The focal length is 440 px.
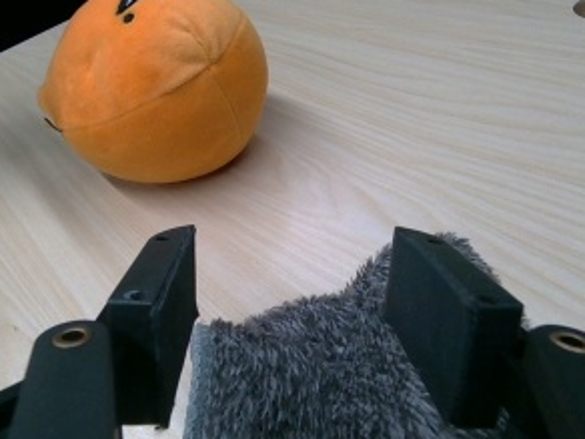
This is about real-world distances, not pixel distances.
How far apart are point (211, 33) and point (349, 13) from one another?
0.25m

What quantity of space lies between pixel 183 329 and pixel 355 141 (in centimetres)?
21.2

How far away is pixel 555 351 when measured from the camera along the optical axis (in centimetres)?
6.7

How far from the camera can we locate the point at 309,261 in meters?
0.21

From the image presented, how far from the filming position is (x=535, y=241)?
0.676ft

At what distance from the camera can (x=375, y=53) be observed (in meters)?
0.35

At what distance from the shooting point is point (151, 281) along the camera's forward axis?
7.7 centimetres

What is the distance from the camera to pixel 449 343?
79mm

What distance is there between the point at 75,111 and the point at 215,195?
0.295 ft

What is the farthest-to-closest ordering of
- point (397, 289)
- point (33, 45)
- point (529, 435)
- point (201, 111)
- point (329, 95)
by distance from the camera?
point (33, 45)
point (329, 95)
point (201, 111)
point (397, 289)
point (529, 435)

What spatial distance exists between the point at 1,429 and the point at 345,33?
0.40m

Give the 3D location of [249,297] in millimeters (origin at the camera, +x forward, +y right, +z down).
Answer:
(205, -21, 37)

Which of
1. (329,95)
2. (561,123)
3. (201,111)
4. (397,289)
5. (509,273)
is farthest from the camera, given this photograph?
(329,95)

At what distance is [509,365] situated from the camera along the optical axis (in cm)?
7.2

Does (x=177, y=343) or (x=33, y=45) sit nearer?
(x=177, y=343)

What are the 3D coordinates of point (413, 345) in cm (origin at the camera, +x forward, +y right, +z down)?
(9.3, 2.5, 2.6)

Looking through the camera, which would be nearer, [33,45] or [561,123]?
[561,123]

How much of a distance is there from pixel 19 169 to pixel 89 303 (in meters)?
0.17

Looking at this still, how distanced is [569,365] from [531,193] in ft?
0.60

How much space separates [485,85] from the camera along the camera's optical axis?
300mm

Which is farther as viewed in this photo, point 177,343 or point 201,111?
point 201,111

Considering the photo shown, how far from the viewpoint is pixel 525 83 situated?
0.29m

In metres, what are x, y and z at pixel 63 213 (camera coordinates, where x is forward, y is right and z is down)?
(0.270, -0.150, -0.004)
